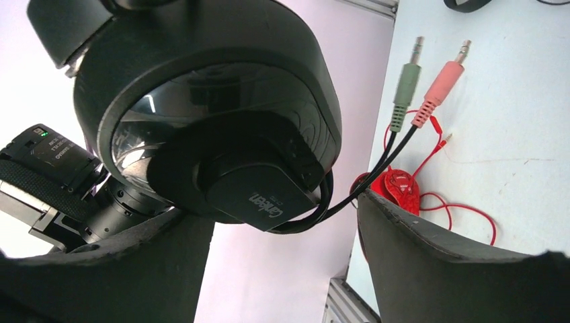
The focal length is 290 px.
Question: Would a move to the left bring the gripper in line with the ear cup at (202,101)? Yes or no?
Answer: Yes

Question: Must the jaws be moved left so they line up with the red headset at (400,188)? Yes or no?
Answer: No

Question: So how far away from us is the red headset at (400,188) in this picture, in centimetres? Answer in a sentence.
Answer: That's 46.3 cm.

